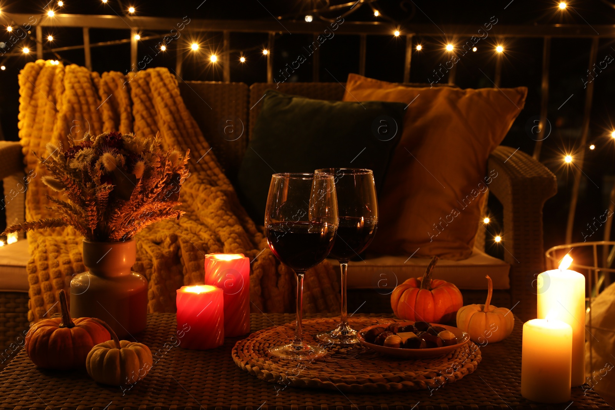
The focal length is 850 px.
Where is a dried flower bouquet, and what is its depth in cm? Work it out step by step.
Position in the image: (110, 185)
Opposite edges: (5, 231), (186, 172)
Apparent span = √((186 - 5)² + (231 - 172)²) = 190 px
Physical span ≈ 27.6 cm
Depth = focal length · physical span / apparent span = 850 · 27.6 / 190 = 123.5 cm
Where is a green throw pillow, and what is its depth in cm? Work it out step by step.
Position in the image: (315, 141)
Opposite edges: (241, 163), (402, 117)
Apparent span = √((402 - 241)² + (163 - 117)²) = 167 px
Physical span ≈ 37.2 cm
Depth = focal length · physical span / apparent span = 850 · 37.2 / 167 = 189.3 cm
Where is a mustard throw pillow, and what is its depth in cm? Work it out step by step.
Position in the image: (438, 165)
Opposite edges: (419, 255), (452, 87)
Apparent span = √((452 - 419)² + (255 - 87)²) = 171 px
Physical span ≈ 37.8 cm
Depth = focal length · physical span / apparent span = 850 · 37.8 / 171 = 187.9 cm
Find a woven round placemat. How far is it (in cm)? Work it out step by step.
Position in the image: (348, 361)
Opposite edges: (233, 354), (473, 370)
Apparent span = √((473 - 233)² + (370 - 354)²) = 241 px
Physical span ≈ 32.1 cm
Depth = focal length · physical span / apparent span = 850 · 32.1 / 241 = 113.2 cm
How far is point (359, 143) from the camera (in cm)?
183.4
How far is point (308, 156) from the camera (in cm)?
185.3
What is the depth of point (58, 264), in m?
1.643
